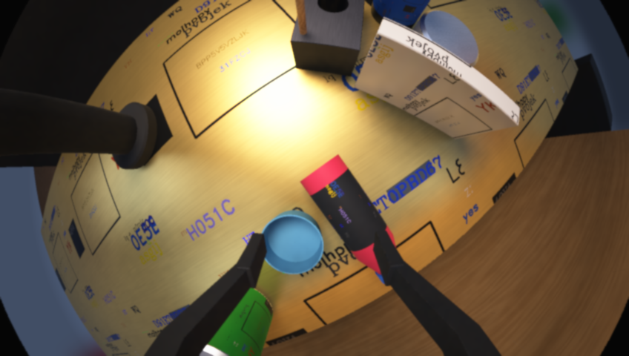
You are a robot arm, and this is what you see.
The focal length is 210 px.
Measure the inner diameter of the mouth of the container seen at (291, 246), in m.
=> 0.056
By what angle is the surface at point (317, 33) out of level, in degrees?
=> 0
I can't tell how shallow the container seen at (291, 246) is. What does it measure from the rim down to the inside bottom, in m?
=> 0.023
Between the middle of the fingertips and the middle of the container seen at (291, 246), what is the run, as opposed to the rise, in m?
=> 0.035
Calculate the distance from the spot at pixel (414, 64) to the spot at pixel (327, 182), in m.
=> 0.112
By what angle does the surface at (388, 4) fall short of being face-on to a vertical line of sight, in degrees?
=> 90
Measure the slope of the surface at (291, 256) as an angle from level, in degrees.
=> 0
